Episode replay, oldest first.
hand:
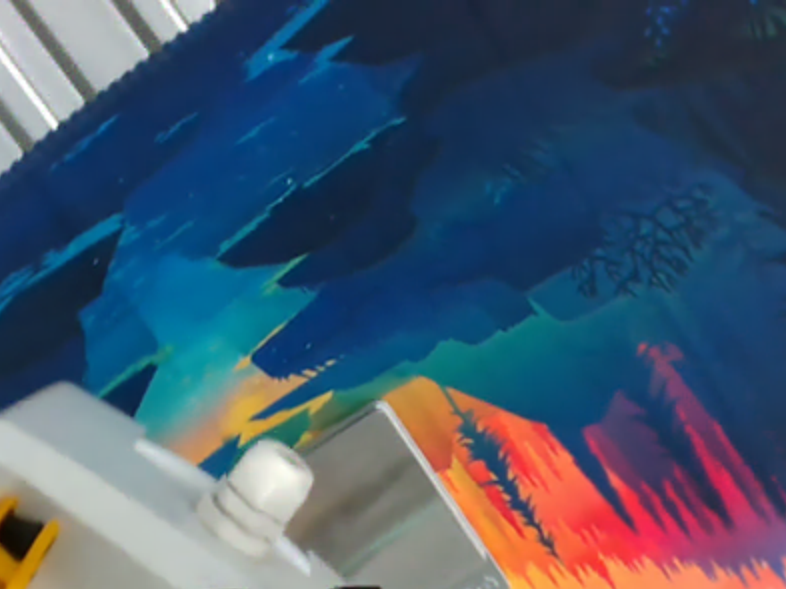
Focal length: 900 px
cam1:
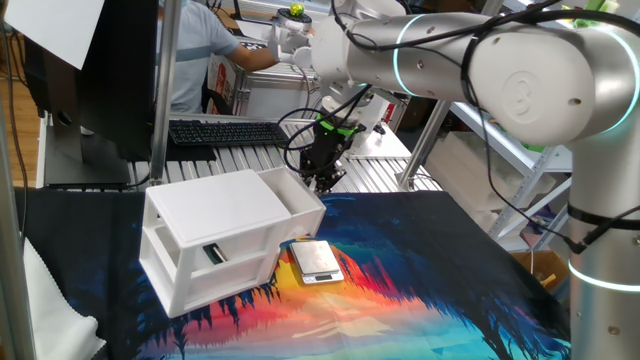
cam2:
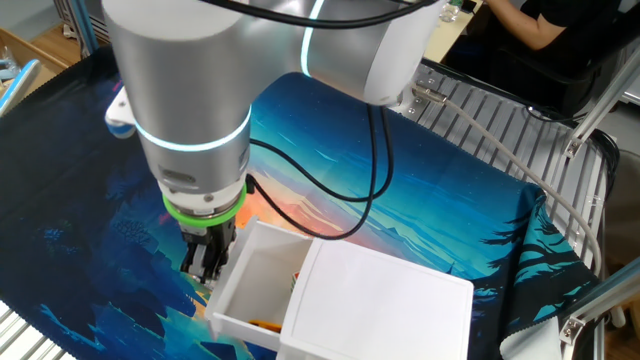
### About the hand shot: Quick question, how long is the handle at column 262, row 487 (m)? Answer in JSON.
{"value_m": 0.036}

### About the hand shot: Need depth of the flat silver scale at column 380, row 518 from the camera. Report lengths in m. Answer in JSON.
{"value_m": 0.432}

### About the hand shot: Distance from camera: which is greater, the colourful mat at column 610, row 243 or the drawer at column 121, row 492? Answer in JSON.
{"value": "colourful mat"}

